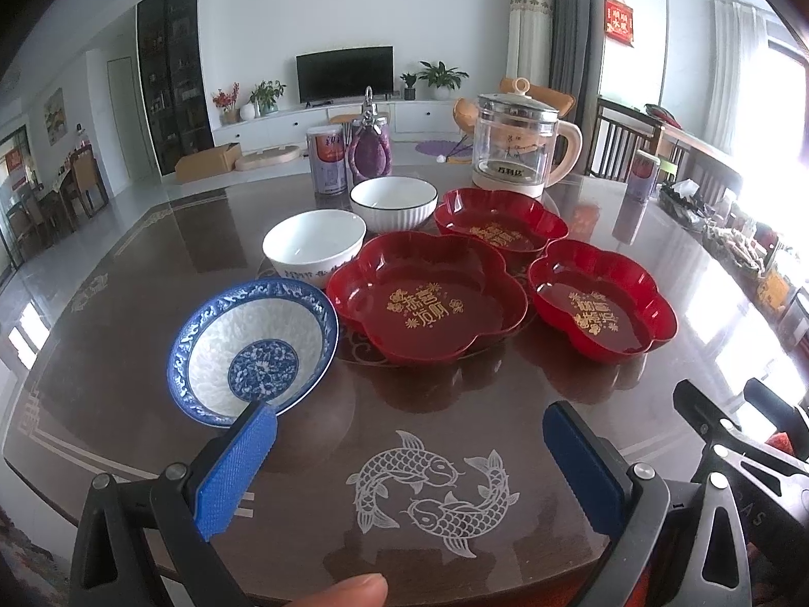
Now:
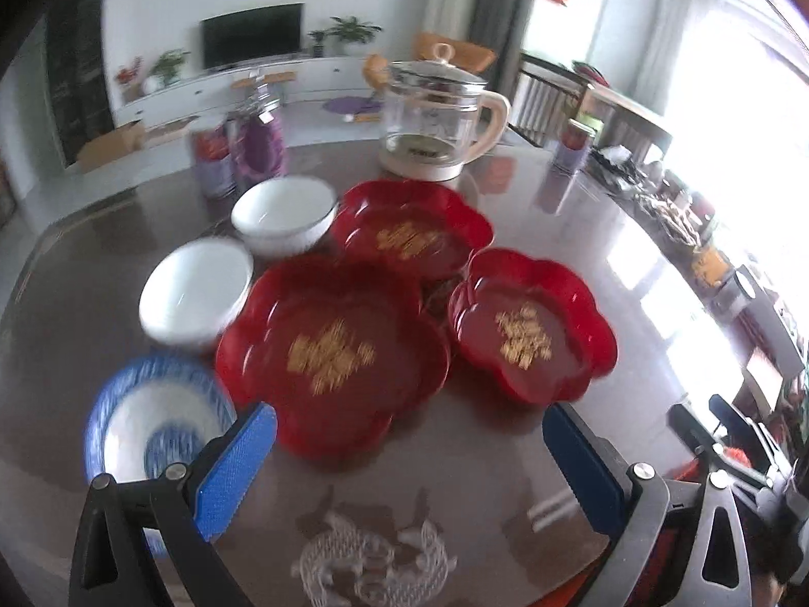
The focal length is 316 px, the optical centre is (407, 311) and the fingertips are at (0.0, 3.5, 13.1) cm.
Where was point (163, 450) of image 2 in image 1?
[253, 360]
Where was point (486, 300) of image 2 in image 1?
[561, 281]
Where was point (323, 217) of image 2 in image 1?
[428, 202]
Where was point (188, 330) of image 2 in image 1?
[305, 263]
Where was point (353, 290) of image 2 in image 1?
[447, 260]
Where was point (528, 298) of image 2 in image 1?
[597, 285]
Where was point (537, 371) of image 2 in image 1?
[605, 337]
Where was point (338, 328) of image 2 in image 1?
[432, 287]
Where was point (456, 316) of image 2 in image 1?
[535, 286]
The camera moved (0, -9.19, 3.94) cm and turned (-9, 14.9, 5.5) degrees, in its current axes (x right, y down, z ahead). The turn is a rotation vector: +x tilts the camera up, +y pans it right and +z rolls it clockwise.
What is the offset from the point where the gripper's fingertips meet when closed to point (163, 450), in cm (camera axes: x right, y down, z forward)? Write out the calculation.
Match in image 1: (253, 360)
Lens distortion: too large to triangulate
Estimated depth ≈ 18.1 cm
Right of the camera ≈ -20.1 cm
Down from the camera ≈ 11.4 cm
Offset = (right, down, depth) − fingertips = (-20.1, 11.4, 18.1) − (0.0, 3.5, 13.1) = (-20.1, 7.9, 5.0) cm
Between the fingers? no
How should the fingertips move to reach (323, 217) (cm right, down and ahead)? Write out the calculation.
Match in image 1: (428, 202)
Lens distortion: small
Without the rotation = (428, 202) rotated by (9, -14.9, -5.5) degrees = (329, 142)
Disparity in y = 142 − 217 = -75 px
Pixels from centre = 142 − 311 = -169 px
Depth = (focal length × move down − pixels from centre × move ahead) ÷ disparity = (316 × (-9.19) − (-169) × 3.94) ÷ (-75) = (-2904.04 − (-665.86)) ÷ (-75) = -2238.18 ÷ (-75) = 29.8 cm
Right of the camera ≈ -8.4 cm
Down from the camera ≈ -9.4 cm
Offset = (right, down, depth) − fingertips = (-8.4, -9.4, 29.8) − (0.0, 3.5, 13.1) = (-8.4, -12.9, 16.7) cm
Between the fingers? no
